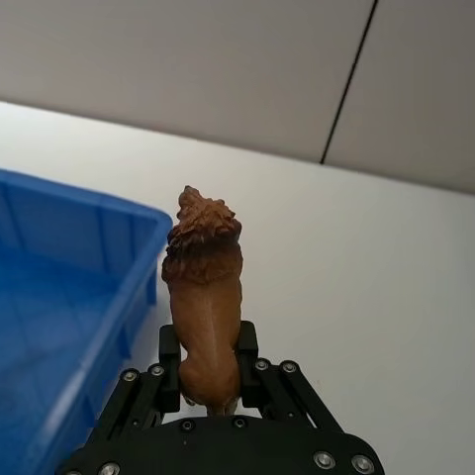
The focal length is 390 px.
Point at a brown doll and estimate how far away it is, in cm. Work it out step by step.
Location: (202, 266)
Edge pixels: (199, 403), (203, 198)
Size in the image = sqrt((203 - 199)**2 + (403 - 198)**2) = 205 px
Real size ~ 7.9 cm
Depth = focal length * real size / size in the image = 390 * 7.9 / 205 = 15.0 cm
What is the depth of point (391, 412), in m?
0.242
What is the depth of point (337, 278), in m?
0.325
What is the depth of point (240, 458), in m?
0.100
